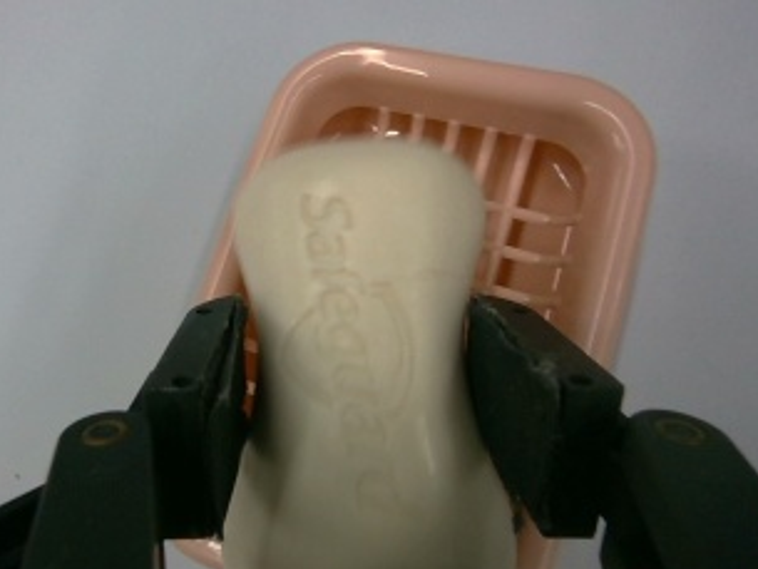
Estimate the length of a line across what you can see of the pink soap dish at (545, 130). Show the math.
True size ≈ 8.3 cm
Opposite edges: (300, 64), (637, 241)
Size in pixels = √((637 − 300)² + (241 − 64)²) = 381 px
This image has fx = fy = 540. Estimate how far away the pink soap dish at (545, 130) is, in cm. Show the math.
Distance from the camera = focal length × true size ÷ size in pixels = 540 × 8.3 ÷ 381 = 11.8 cm
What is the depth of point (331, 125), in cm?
13.7
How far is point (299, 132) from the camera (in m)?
0.132
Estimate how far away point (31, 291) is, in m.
0.177
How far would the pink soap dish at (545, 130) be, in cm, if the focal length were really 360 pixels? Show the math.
Distance from the camera = focal length × true size ÷ size in pixels = 360 × 8.3 ÷ 381 = 7.8 cm
